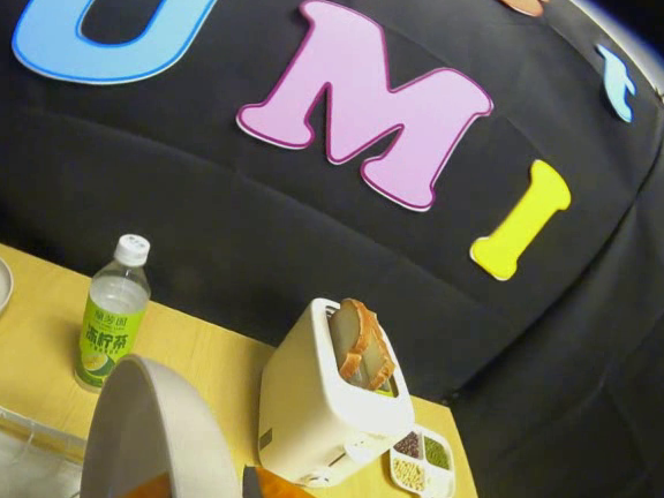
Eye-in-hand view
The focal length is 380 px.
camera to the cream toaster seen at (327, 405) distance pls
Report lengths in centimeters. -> It's about 30.7cm away.
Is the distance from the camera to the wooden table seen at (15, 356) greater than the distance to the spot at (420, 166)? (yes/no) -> No.
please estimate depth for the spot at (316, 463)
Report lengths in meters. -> Its depth is about 0.320m.
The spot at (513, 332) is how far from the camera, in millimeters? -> Estimated at 855mm.
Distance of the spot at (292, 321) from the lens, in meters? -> Estimated at 0.664m.
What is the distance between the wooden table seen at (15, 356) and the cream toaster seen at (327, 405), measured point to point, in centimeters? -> Looks like 33.8cm.
